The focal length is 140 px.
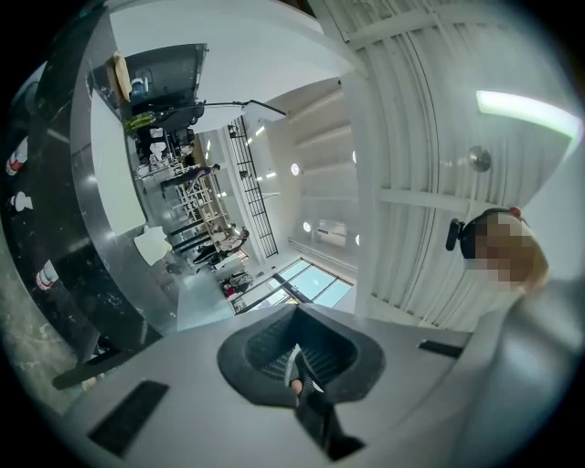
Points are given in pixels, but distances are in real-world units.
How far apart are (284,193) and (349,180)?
3589mm

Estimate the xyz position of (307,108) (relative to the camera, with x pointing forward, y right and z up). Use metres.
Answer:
(5.050, 0.595, 5.893)

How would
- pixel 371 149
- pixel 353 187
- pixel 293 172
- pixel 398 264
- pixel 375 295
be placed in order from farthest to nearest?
pixel 293 172
pixel 353 187
pixel 375 295
pixel 398 264
pixel 371 149

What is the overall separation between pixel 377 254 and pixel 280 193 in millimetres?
6413

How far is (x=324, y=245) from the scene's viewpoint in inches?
287.99

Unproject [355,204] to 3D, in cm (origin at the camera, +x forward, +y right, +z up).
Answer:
(549.0, 255.1, 131.0)

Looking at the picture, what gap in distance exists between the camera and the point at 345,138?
4.733m

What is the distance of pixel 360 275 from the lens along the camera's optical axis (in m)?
2.238

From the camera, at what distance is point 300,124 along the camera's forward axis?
232.21 inches

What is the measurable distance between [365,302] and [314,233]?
5426 mm

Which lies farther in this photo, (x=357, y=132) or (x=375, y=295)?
(x=375, y=295)

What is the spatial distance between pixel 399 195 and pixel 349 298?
183.16 inches

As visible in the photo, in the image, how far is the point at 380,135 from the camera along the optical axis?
1275 millimetres

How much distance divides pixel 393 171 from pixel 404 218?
24.50 inches

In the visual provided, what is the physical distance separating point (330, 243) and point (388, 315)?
496.9 cm

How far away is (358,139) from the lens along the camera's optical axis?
1.327 metres

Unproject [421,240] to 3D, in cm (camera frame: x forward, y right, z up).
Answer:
(140.8, 163.6, -7.3)

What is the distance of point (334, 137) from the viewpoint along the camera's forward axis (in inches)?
200.20

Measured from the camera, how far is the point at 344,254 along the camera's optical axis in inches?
254.17

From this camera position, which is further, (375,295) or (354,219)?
(354,219)

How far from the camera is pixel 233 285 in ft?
19.224

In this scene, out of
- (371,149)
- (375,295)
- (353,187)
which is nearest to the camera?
(371,149)
